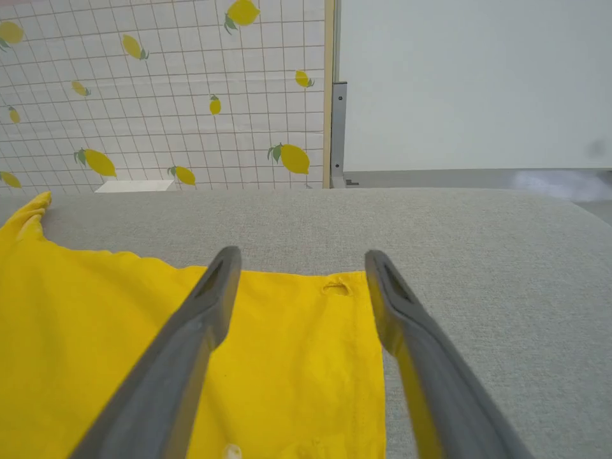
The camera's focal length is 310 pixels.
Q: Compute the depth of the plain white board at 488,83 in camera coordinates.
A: Estimated at 94.9 centimetres.
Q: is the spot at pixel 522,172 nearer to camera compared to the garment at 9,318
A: nope
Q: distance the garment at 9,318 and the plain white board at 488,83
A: About 117.0 centimetres.
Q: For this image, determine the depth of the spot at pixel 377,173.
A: Close to 112.7 centimetres.
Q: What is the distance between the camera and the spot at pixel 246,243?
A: 30.6 centimetres, roughly.
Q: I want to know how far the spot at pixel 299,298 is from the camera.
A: About 24.2 centimetres.
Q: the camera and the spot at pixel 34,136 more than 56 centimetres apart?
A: yep
